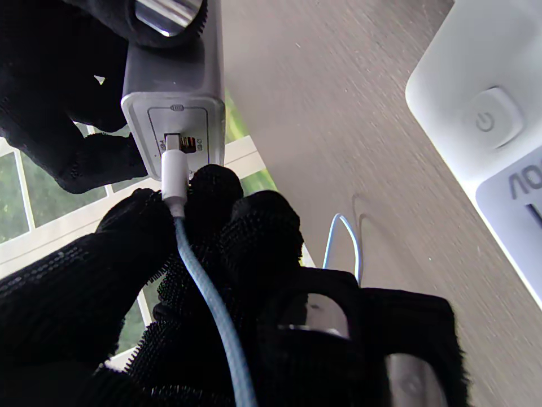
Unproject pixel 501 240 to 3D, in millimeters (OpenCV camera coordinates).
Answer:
(70, 11, 103)

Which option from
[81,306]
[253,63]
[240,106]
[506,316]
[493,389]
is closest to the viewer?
[81,306]

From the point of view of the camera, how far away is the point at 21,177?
61.7 centimetres

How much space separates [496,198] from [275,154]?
33.8cm

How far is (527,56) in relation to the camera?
0.08 metres

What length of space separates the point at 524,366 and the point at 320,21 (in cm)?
21.4

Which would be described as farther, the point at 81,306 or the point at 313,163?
the point at 313,163

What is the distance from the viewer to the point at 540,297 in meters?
0.10

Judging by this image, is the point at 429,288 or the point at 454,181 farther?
the point at 429,288

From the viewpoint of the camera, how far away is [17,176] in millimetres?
619

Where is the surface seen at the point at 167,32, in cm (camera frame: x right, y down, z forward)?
(-3.4, -5.6, 10.0)

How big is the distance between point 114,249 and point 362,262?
0.25 m

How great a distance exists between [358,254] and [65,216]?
0.57 meters

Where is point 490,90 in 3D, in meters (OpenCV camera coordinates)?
(0.057, -0.030, 0.090)

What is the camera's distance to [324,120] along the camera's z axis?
25.3cm

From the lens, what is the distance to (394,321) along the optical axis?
67mm

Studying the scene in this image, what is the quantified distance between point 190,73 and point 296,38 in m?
0.16

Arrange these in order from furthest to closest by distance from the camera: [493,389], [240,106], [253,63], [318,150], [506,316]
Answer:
[240,106]
[253,63]
[318,150]
[493,389]
[506,316]

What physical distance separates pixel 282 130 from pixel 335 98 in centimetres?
14.0

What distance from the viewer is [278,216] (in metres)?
0.08

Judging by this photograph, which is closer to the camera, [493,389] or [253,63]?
[493,389]

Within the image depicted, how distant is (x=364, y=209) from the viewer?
0.806 ft

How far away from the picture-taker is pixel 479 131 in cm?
9.7
